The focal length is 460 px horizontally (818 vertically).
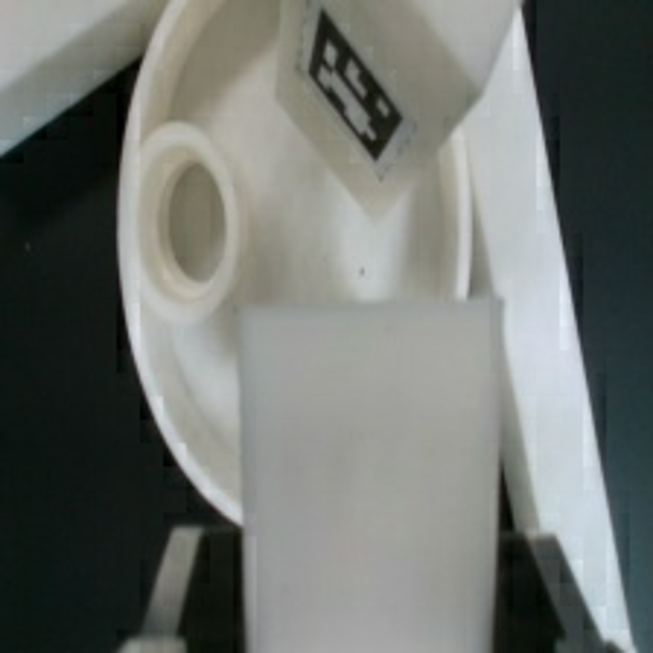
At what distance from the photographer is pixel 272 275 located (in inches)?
6.12

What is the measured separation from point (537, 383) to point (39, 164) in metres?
0.17

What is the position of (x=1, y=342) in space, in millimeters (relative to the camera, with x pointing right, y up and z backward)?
(-117, -4, -163)

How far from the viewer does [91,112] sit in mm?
158

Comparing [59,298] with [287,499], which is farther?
[59,298]

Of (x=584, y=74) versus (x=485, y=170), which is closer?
(x=485, y=170)

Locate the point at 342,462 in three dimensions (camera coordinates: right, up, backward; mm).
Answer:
(2, -12, -67)

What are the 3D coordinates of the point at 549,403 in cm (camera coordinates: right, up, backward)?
(6.3, -1.4, -13.4)

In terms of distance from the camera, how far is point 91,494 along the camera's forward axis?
6.60 inches

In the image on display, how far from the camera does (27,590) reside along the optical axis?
170 millimetres

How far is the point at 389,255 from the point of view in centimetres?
15.6

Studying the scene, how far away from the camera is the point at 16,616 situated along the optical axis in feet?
0.56

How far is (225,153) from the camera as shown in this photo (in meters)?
0.15

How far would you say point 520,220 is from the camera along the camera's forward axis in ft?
0.43

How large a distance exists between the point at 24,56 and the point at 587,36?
0.17 metres

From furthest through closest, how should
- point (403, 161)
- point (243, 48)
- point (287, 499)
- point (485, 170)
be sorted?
point (243, 48) > point (485, 170) > point (403, 161) > point (287, 499)

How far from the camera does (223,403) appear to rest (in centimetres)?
15.7

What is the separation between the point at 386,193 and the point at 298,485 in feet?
0.21

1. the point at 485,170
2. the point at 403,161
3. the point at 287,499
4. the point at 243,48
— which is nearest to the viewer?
the point at 287,499

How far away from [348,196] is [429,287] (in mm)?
33

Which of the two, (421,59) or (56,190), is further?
(56,190)

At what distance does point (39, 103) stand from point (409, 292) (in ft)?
0.41

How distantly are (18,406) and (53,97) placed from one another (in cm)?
6.4
